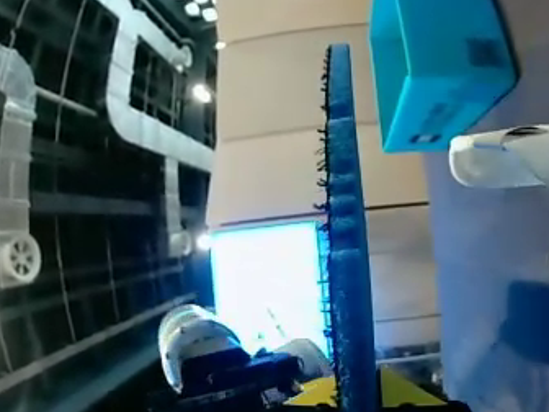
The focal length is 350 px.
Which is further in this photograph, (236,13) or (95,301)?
(95,301)

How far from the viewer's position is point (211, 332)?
33.8 cm

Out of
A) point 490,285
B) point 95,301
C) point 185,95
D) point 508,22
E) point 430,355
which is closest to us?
point 508,22

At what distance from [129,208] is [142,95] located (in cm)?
188.2

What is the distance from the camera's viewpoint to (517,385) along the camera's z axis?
358 millimetres

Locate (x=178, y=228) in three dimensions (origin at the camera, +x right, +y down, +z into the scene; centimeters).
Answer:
(-179.5, 36.7, 625.0)

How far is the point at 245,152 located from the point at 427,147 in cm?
168.3

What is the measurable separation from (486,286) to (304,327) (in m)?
1.484

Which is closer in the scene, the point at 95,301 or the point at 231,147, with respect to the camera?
the point at 231,147

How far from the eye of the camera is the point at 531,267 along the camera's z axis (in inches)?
13.10

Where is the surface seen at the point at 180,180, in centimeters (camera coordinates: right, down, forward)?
(-177.9, -49.1, 631.2)

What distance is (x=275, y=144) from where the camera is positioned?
2.205 meters

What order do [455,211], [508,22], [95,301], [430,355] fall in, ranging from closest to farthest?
[508,22]
[455,211]
[430,355]
[95,301]

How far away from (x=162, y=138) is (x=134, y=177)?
2.916 ft

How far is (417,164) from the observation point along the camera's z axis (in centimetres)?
191.0

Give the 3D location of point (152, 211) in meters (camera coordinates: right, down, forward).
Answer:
(-2.141, 0.054, 5.764)

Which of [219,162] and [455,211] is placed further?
[219,162]

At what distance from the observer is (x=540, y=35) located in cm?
25.7

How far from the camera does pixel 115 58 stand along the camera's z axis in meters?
4.752

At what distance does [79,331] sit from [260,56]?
4229mm

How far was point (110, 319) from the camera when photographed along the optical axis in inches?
184.24

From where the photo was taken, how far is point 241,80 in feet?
7.786

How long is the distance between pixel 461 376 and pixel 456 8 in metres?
0.755
